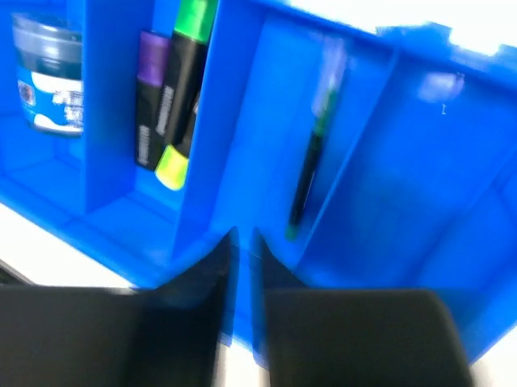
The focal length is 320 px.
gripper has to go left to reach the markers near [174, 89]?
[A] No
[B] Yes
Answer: B
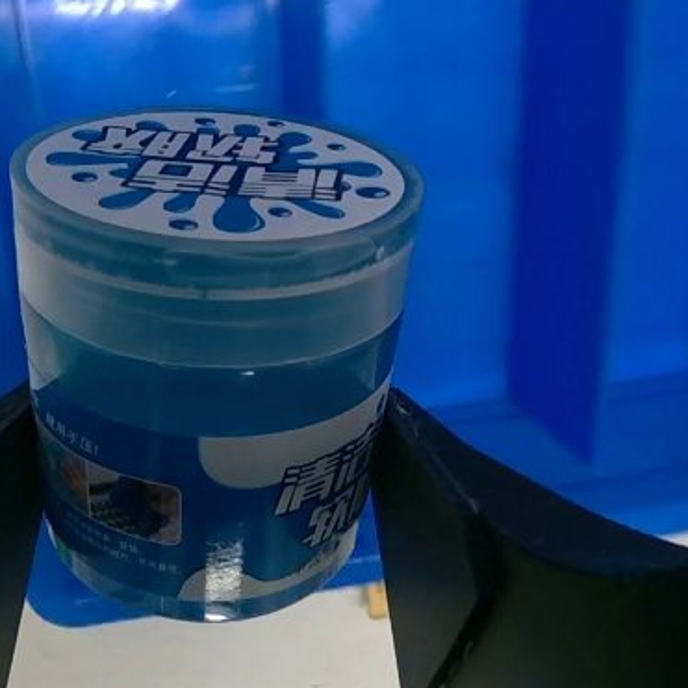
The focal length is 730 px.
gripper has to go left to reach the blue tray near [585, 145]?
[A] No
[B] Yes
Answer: A
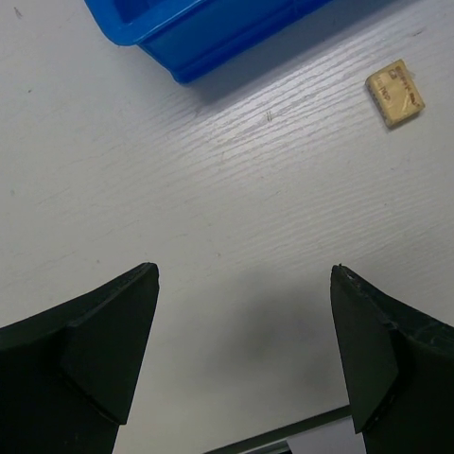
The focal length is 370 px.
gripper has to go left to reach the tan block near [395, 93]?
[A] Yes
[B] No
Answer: B
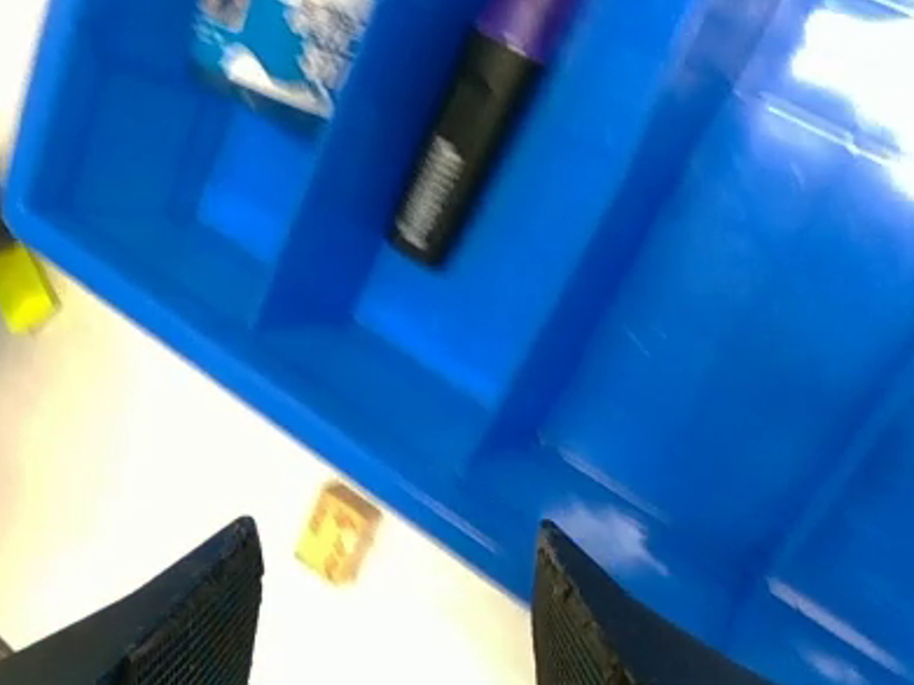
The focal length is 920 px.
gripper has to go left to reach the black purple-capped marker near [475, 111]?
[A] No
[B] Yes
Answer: A
